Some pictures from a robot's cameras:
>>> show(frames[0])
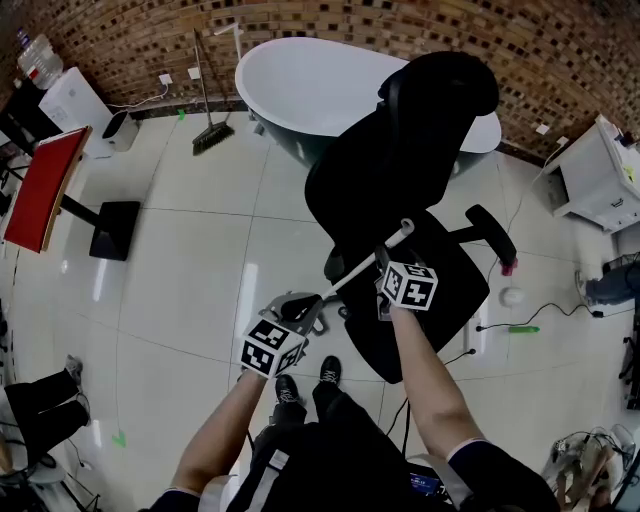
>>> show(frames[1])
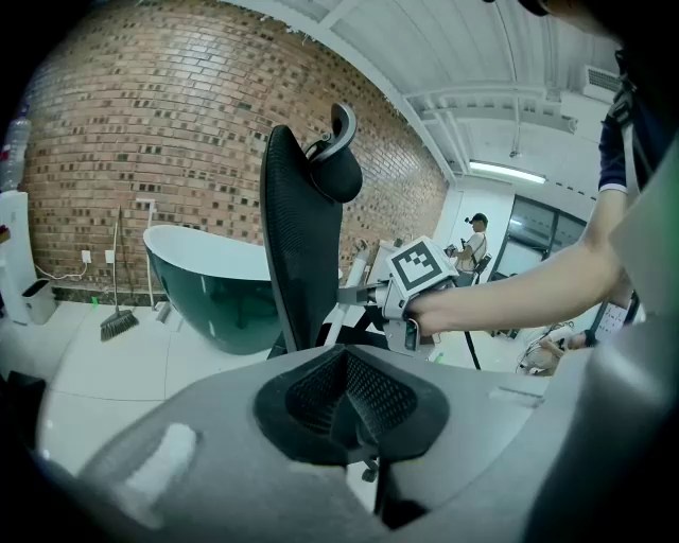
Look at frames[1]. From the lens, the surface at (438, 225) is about 2.96 m away.
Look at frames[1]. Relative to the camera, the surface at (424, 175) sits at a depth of 2.12 m.
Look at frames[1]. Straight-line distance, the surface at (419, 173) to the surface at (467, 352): 2.45 m.
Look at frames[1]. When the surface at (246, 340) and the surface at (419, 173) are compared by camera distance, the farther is the surface at (419, 173).
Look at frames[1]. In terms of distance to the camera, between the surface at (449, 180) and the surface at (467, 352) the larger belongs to the surface at (449, 180).
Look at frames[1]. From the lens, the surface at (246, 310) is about 0.63 m away.
